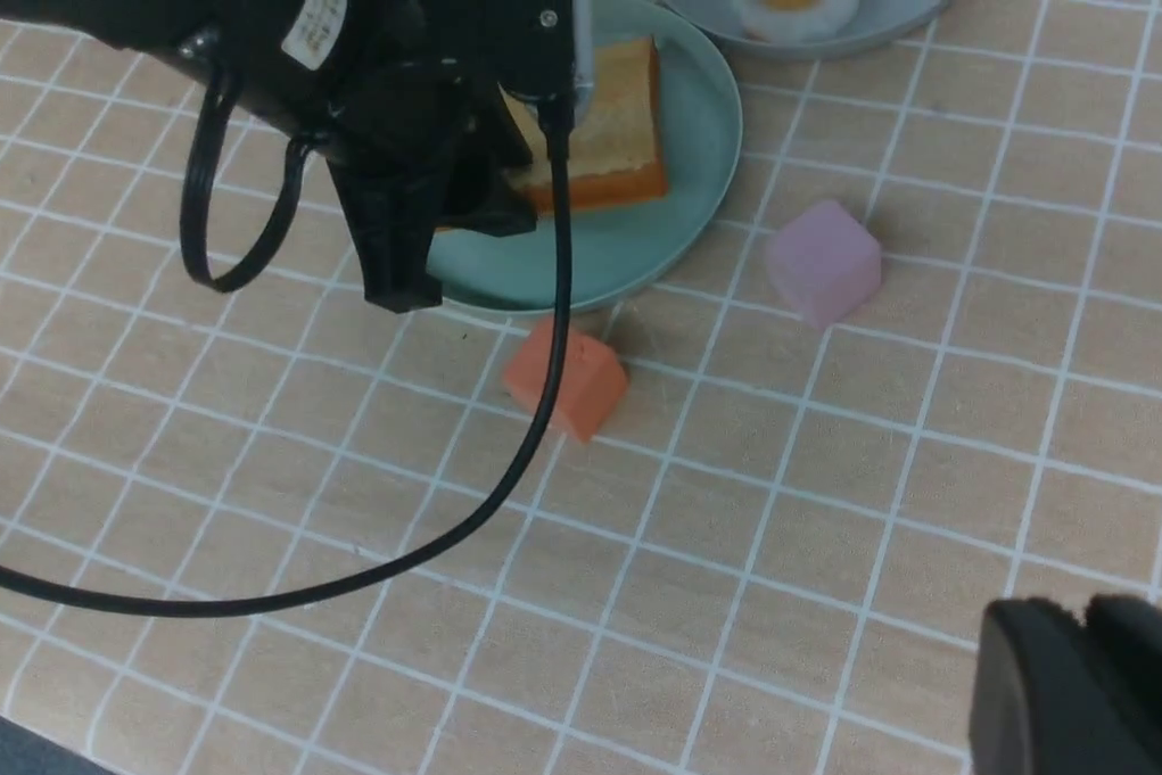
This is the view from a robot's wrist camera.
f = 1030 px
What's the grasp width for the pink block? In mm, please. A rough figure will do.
45 mm
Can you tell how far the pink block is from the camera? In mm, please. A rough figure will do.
434 mm
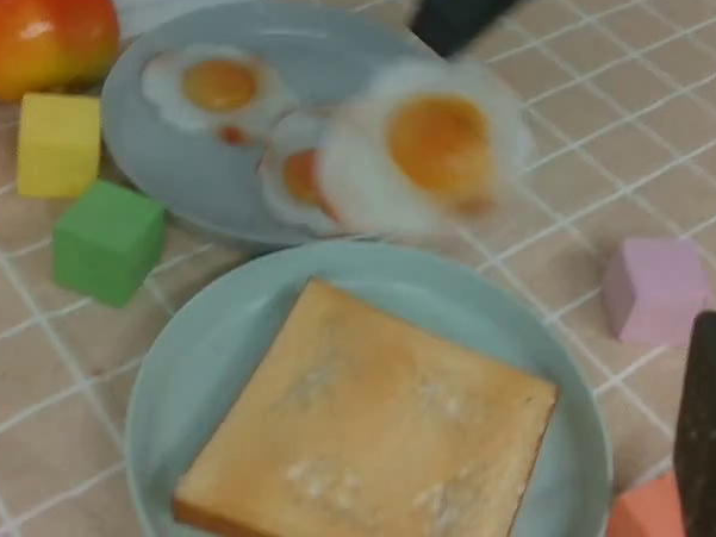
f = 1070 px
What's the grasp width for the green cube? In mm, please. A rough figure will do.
48 mm
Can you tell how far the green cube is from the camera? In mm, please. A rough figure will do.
454 mm
